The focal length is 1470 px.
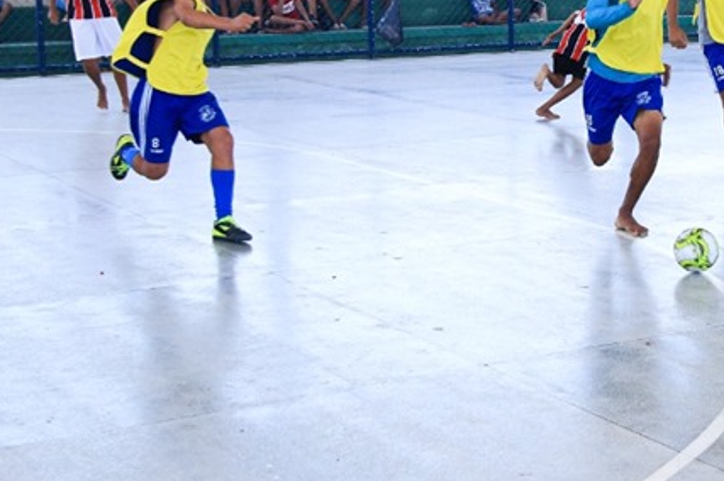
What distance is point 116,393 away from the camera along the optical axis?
5365 millimetres

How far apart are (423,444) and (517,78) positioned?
504 inches

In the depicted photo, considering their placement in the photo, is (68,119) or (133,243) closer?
(133,243)

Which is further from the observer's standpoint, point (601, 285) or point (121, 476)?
point (601, 285)

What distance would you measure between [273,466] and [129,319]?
1.98 m

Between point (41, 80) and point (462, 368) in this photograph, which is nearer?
point (462, 368)

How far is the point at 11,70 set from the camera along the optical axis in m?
18.4

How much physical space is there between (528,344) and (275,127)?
7414 mm

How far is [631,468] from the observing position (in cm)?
448

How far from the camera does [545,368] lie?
18.2 feet

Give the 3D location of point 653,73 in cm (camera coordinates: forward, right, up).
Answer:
(807, 162, 93)

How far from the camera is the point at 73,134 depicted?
12.6 m

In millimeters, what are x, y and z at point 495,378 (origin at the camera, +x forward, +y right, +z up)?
(5425, 495, -508)

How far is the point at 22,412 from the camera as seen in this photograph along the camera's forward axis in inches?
203

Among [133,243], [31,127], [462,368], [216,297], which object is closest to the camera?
[462,368]

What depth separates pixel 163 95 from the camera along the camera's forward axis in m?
8.29

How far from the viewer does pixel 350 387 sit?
538 cm

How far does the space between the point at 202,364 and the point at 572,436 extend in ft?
5.23

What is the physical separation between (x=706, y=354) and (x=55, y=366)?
2.51 m

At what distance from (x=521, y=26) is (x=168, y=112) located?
1443cm

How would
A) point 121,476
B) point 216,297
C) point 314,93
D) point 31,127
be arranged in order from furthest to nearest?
point 314,93
point 31,127
point 216,297
point 121,476

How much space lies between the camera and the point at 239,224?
8.49 meters

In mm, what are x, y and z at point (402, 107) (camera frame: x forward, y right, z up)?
(14346, 400, 1307)
